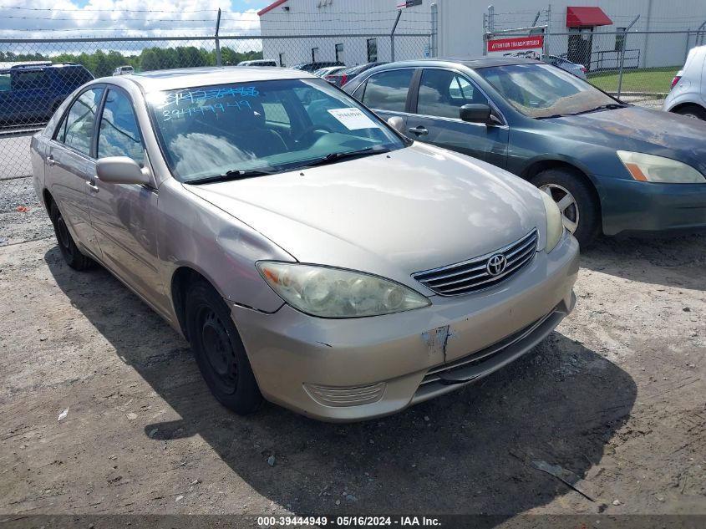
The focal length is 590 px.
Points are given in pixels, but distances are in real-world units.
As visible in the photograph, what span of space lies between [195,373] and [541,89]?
4051mm

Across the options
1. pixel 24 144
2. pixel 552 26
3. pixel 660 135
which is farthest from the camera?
pixel 552 26

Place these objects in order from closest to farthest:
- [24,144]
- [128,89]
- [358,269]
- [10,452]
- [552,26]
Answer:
1. [358,269]
2. [10,452]
3. [128,89]
4. [24,144]
5. [552,26]

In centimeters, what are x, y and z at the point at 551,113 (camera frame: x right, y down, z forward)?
(175, -133, 516)

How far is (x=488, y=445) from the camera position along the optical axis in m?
2.64

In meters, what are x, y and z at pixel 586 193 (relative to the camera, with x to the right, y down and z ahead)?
(1.85, -0.56, 4.64)

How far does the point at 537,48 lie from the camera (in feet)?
42.9

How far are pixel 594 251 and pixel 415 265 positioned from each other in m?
3.05

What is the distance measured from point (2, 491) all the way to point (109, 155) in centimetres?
203

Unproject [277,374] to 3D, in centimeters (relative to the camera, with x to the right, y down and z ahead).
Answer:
(-31, 46, 244)

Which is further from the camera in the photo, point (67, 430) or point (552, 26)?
point (552, 26)

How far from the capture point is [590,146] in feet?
15.1

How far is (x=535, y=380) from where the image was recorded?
10.2 feet

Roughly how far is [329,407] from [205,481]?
66 centimetres

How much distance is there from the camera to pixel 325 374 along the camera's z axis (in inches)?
90.2

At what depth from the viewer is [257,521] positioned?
230 centimetres

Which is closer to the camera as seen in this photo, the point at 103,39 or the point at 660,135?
the point at 660,135

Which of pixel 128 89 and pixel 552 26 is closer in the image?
pixel 128 89

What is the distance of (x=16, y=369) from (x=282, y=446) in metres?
1.94

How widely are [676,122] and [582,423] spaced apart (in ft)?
11.3

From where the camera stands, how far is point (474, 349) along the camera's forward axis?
248cm

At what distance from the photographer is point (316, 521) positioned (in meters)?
2.29

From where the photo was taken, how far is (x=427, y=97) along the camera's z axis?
5.81 m
